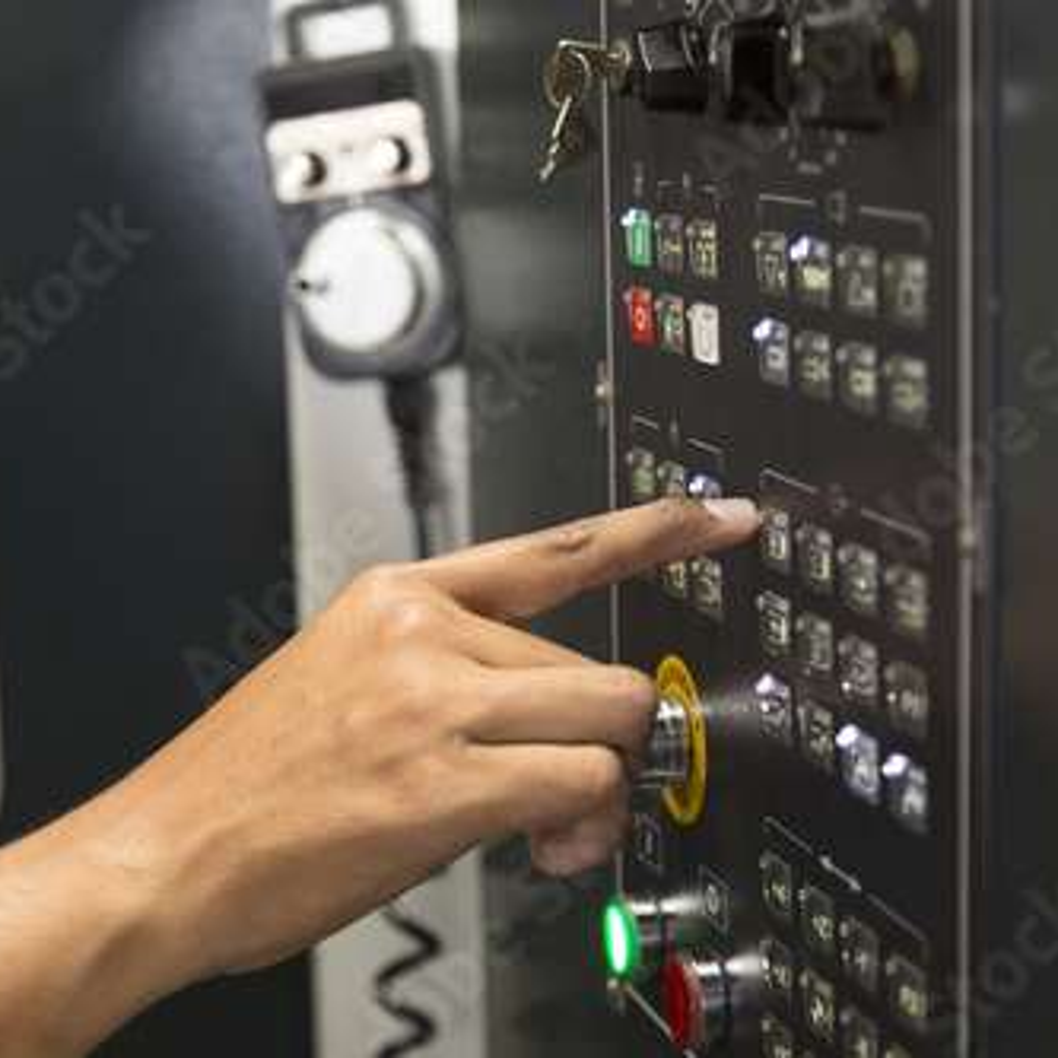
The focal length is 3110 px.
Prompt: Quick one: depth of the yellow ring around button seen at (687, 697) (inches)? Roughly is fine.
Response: Its depth is about 39 inches.

